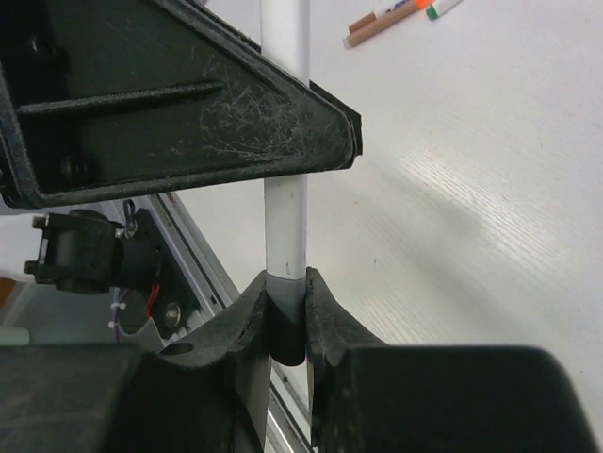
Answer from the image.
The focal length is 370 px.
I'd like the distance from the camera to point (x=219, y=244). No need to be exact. 44 centimeters from the camera.
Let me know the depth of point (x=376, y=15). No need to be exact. It's about 37 centimeters away.
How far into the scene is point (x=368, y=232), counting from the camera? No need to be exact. Its depth is about 33 centimeters.
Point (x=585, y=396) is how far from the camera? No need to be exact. Looks like 23 centimeters.
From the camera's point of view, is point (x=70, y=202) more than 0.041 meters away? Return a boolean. True
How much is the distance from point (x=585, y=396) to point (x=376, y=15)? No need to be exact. The distance is about 37 centimeters.
